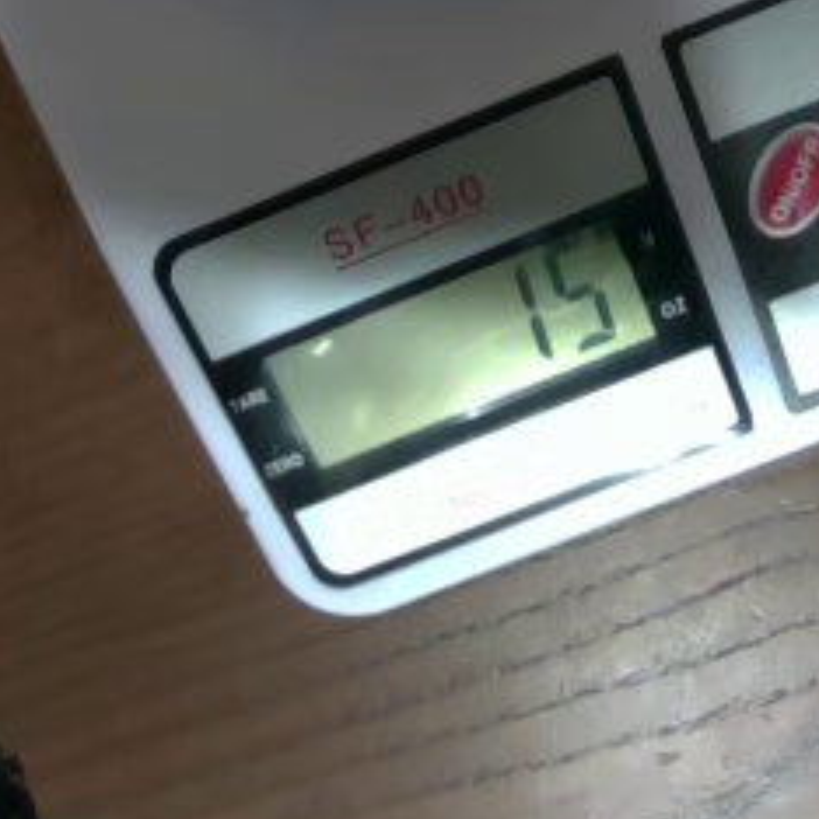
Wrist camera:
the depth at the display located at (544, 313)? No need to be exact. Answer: 16 centimetres
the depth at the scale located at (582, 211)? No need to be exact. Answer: 15 centimetres
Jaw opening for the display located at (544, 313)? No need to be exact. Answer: 2 centimetres
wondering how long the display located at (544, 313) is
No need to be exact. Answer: 5 centimetres
